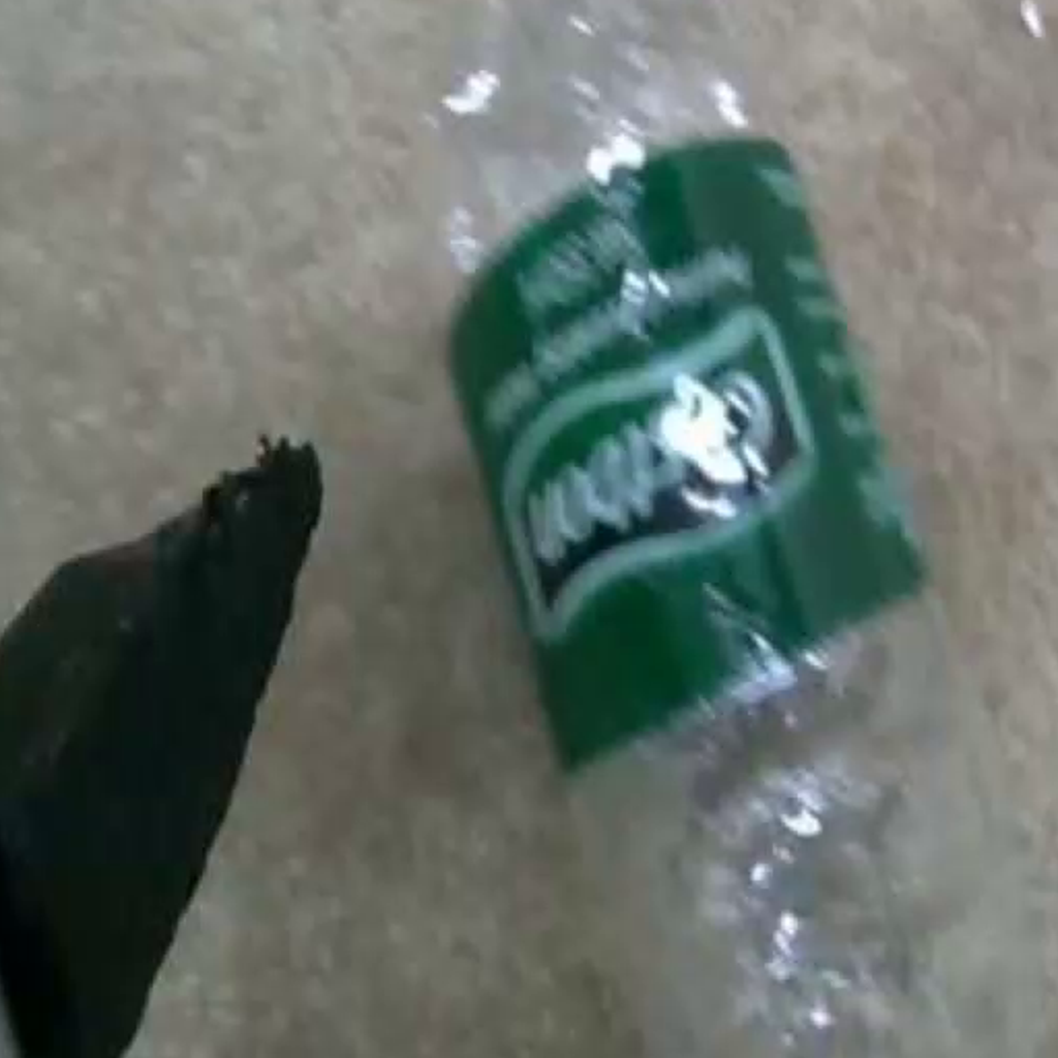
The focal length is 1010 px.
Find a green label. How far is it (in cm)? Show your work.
Position in the image: (660, 387)
Edge pixels: (493, 500), (860, 380)
Span in pixels = sqrt((860 - 493)^2 + (500 - 380)^2) = 386 px
Actual span ≈ 5.3 cm
Depth = focal length * actual span / span in pixels = 1010 * 5.3 / 386 = 13.9 cm
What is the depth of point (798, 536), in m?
0.13
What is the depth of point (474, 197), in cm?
19.6
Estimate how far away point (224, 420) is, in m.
0.17
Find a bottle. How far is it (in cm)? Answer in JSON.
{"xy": [858, 1017], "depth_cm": 15.6}
